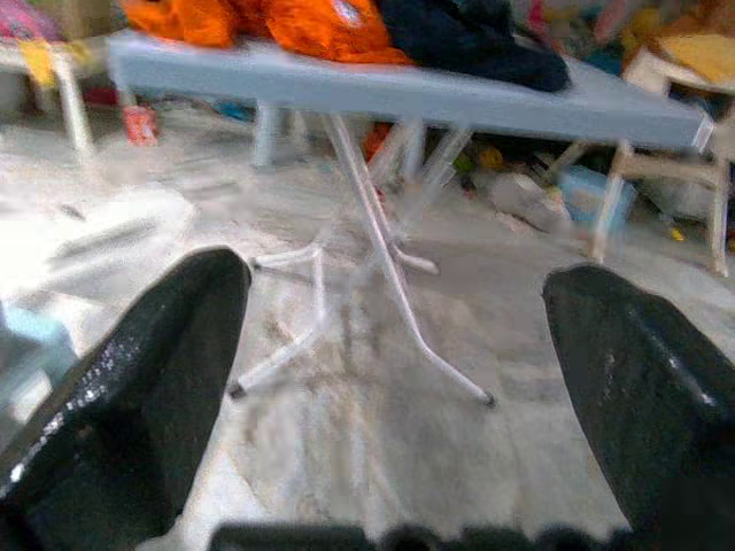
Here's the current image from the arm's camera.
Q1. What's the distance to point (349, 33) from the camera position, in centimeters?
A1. 57.5 centimetres

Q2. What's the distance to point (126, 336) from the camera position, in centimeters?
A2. 6.6 centimetres

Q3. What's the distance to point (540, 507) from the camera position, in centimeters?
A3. 91.7 centimetres

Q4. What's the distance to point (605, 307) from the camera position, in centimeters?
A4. 7.8 centimetres

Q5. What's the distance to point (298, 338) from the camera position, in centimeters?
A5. 122.9 centimetres

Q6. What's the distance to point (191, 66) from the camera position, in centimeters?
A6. 51.2 centimetres

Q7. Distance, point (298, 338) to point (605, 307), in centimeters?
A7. 118.4 centimetres

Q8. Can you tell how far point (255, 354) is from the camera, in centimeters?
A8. 116.6 centimetres

